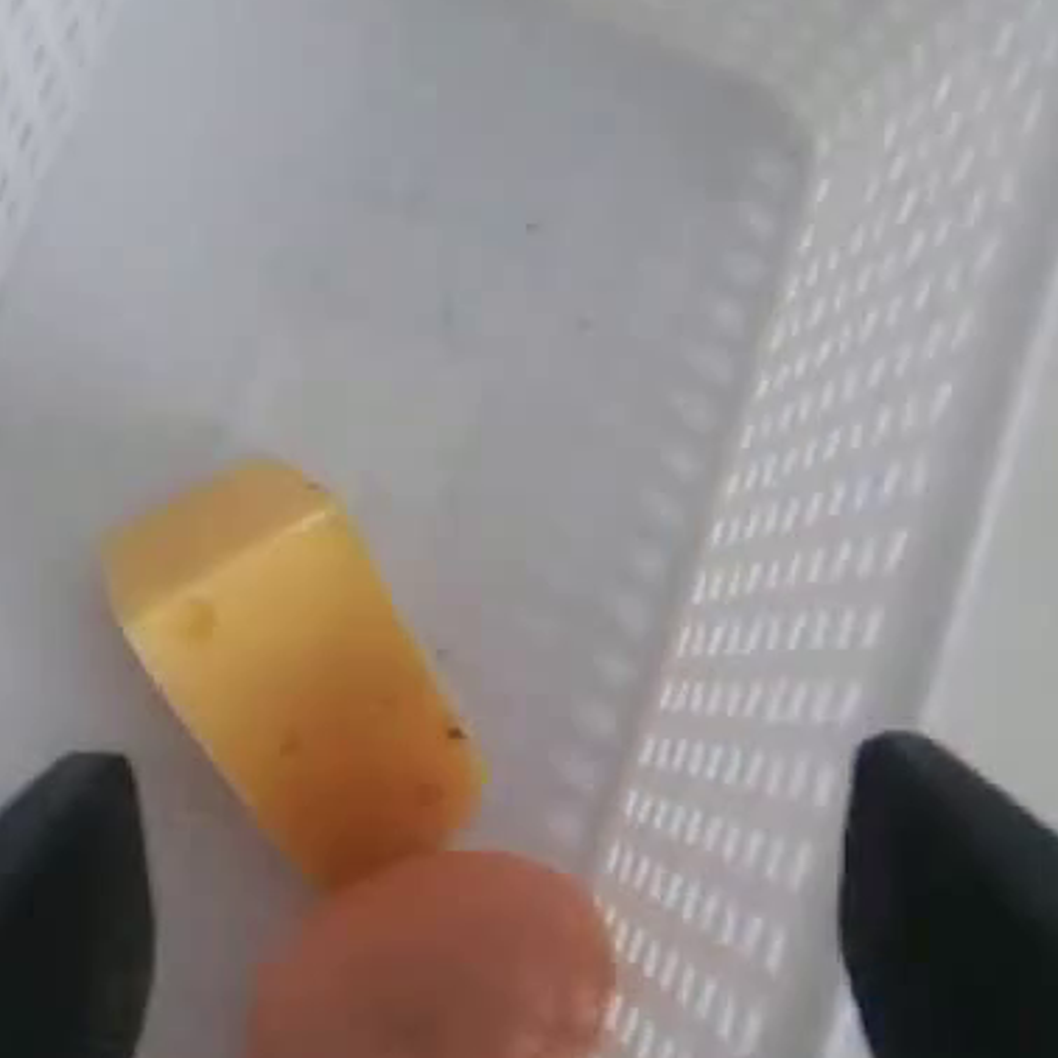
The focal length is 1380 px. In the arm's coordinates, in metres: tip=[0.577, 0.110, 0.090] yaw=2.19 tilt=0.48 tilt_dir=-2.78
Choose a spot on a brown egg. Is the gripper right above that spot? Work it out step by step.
Brown egg: pixel (426, 1009)
Where the gripper would land: (397, 747)
Gap right in the image ~ 0.003 m
Gap up in the image ~ -0.033 m
Image right, in the arm's axes = (cos(yaw), sin(yaw)) = (cos(2.19), sin(2.19)) = (-0.580, 0.814)
Image up, in the arm's axes = (-sin(yaw), cos(yaw)) = (-0.814, -0.580)
Move = gap right * image right + gap up * image up = 0.003 * (-0.580, 0.814) + (-0.033) * (-0.814, -0.580) = (0.025, 0.022) m
Goal = tip + move = (0.577, 0.110) + (0.025, 0.022) = (0.602, 0.132) m
Distance to move = sqrt(0.025**2 + 0.022**2) = 0.033 m
Lined up (within 0.02 m)? 0.033 >= 0.02, so no
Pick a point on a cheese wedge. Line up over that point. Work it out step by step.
Cheese wedge: pixel (286, 667)
Where the gripper would land: (397, 747)
Gap right in the image ~ -0.017 m
Gap up in the image ~ 0.012 m
Image right, in the arm's axes = (cos(yaw), sin(yaw)) = (cos(2.19), sin(2.19)) = (-0.580, 0.814)
Image up, in the arm's axes = (-sin(yaw), cos(yaw)) = (-0.814, -0.580)
Move = gap right * image right + gap up * image up = -0.017 * (-0.580, 0.814) + 0.012 * (-0.814, -0.580) = (0.000, -0.021) m
Goal = tip + move = (0.577, 0.110) + (0.000, -0.021) = (0.577, 0.089) m
Distance to move = sqrt(0.000**2 + (-0.021)**2) = 0.021 m
Lined up to begin with (within 0.02 m)? 0.021 >= 0.02, so no
